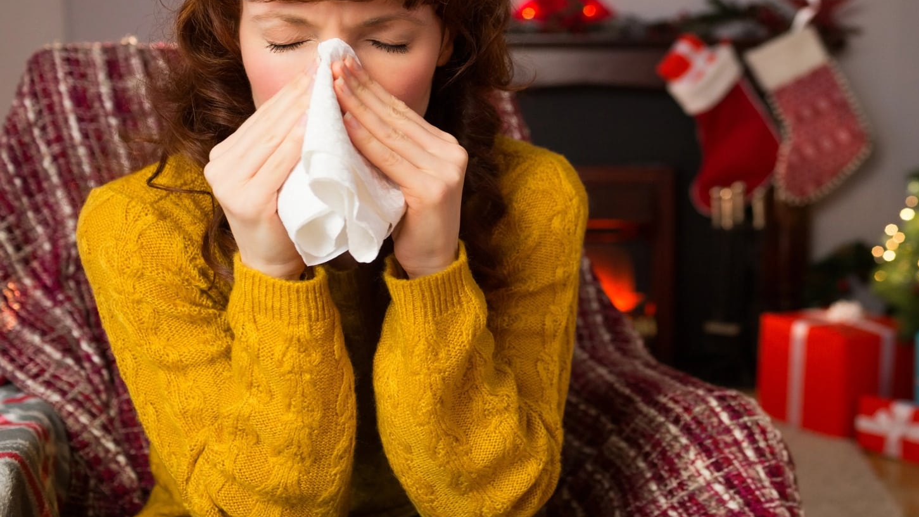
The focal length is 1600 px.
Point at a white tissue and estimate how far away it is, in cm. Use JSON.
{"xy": [336, 182], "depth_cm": 156.9}
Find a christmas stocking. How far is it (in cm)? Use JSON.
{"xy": [721, 116], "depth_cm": 338.9}
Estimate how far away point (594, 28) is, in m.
3.354
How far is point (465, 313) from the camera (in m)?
1.664
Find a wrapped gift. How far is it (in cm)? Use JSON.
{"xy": [824, 365], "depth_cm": 303.5}
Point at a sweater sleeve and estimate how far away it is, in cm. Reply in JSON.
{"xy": [486, 369], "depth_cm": 168.8}
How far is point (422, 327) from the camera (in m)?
1.652
